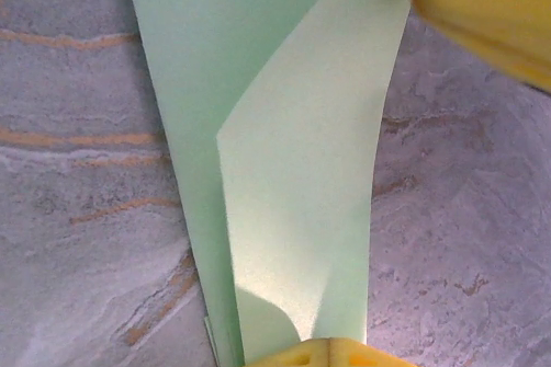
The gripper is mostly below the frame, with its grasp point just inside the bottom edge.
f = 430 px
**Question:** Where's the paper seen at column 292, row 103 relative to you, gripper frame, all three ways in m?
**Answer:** left by 0.007; up by 0.051; forward by 0.025

